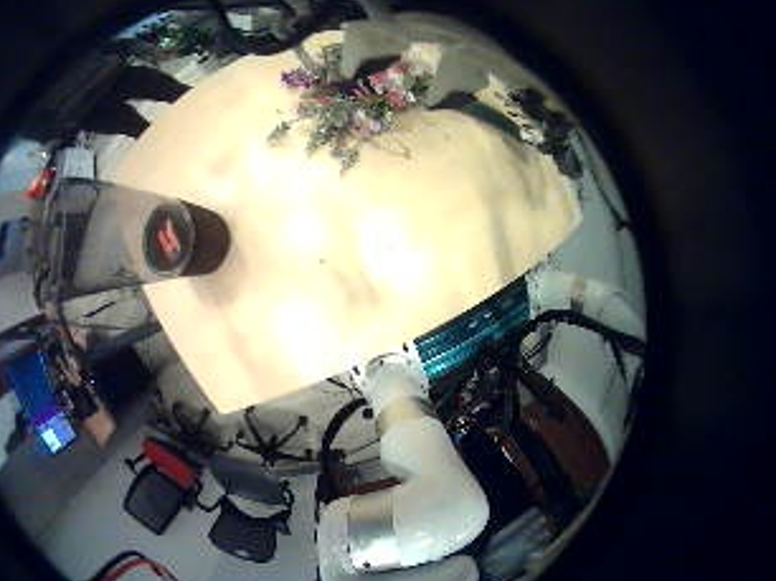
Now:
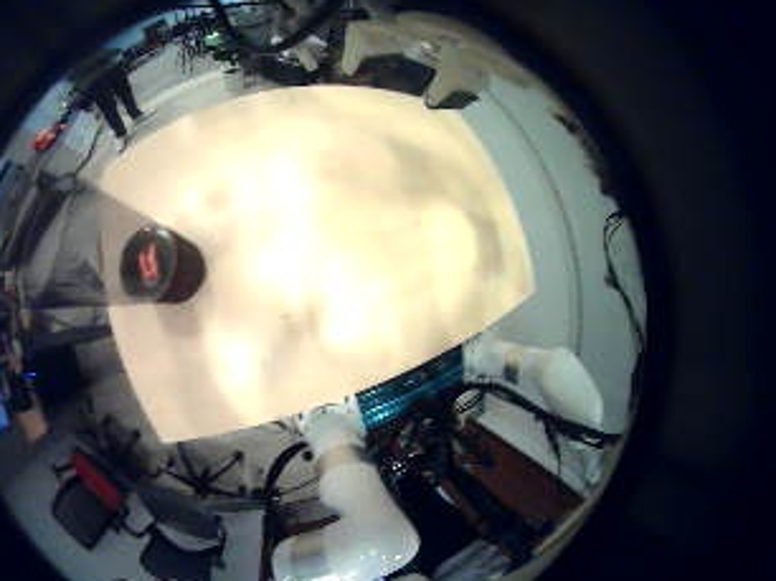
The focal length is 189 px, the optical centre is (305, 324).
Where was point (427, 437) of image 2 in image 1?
[492, 388]
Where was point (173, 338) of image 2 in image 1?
[212, 308]
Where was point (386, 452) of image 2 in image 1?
[451, 407]
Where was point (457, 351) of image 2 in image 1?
[520, 285]
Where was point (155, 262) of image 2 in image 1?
[175, 236]
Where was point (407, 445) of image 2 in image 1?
[471, 398]
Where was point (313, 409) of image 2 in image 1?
[370, 361]
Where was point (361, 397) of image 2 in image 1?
[420, 344]
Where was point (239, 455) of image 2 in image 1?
[303, 419]
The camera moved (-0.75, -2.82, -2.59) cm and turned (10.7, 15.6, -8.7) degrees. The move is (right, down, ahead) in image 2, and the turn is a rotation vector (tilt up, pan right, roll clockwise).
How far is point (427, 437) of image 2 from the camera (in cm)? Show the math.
Same point in image 1: (492, 388)
Lens distortion: too large to triangulate
Depth by eye ~ 49.4 cm
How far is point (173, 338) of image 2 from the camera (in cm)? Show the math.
Same point in image 1: (212, 308)
Lens distortion: too large to triangulate
Depth by eye ~ 30.9 cm
